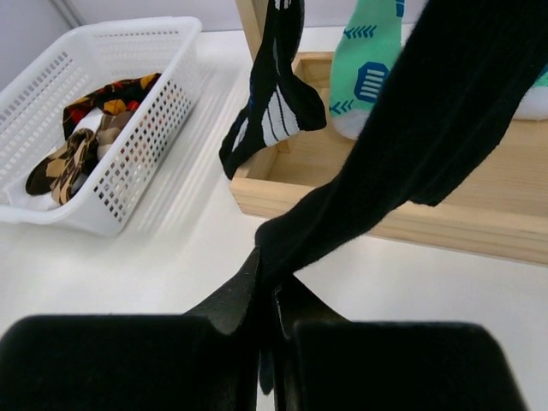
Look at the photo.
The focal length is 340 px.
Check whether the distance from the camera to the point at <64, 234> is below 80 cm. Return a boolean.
true
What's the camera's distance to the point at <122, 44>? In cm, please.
Roughly 53.1 cm.
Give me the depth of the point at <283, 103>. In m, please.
Its depth is about 0.276 m.
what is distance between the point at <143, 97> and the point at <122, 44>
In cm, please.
roughly 8.9 cm
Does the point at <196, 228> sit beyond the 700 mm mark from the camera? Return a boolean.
false
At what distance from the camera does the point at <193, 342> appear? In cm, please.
Roughly 3.3 cm.
